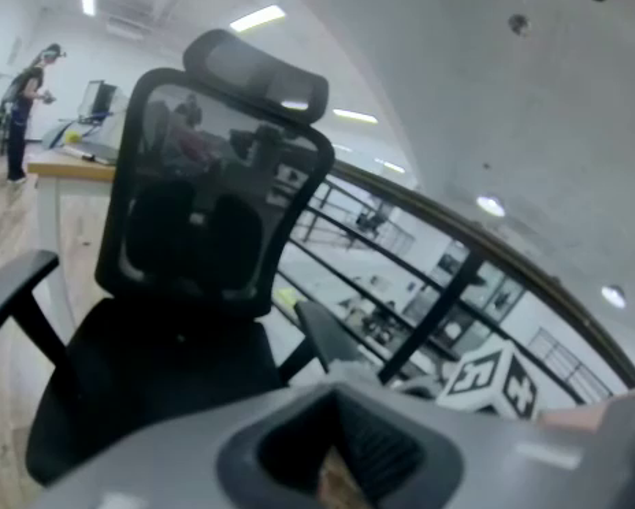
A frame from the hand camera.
<question>From this vantage point, how far off is the seat at (151, 371) (millimetres)? Digits only.</question>
<answer>307</answer>
<question>does point (177, 397) sit closer to the lens than point (211, 268) does
Answer yes or no.</question>
<answer>yes</answer>
<question>Has point (177, 293) got more than 900 mm of space between it and the camera? Answer yes or no.</question>
<answer>no</answer>
<question>Looking at this photo, what's the depth of point (229, 112) (millimetres)? Digits only.</question>
<answer>422</answer>
<question>How far into the scene is point (223, 193), counting from the camera (millimetres)? Digits only.</question>
<answer>456</answer>
<question>Am I right that point (352, 166) is closer to the camera than point (185, 166), or not? Answer yes or no.</question>
<answer>no</answer>
<question>If you stretched a string from the seat at (151, 371) straight to point (223, 193), how long would it be (millimetres)? Digits only.</question>
<answer>412</answer>
